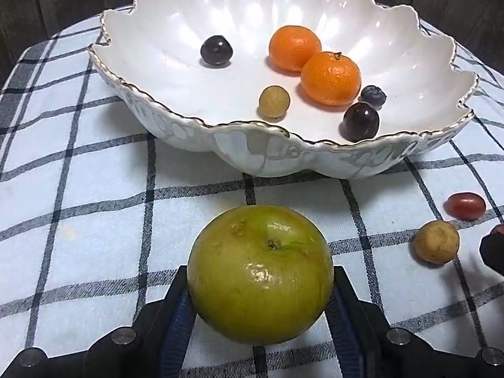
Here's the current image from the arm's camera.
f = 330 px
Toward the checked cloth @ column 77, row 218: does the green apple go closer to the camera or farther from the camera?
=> Farther
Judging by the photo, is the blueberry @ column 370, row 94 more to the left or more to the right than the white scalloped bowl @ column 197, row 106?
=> Right
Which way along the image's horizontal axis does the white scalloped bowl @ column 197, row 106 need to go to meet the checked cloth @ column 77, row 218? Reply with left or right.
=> Left
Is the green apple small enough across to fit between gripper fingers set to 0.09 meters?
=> Yes
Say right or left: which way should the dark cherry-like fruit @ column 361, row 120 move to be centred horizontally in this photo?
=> Left
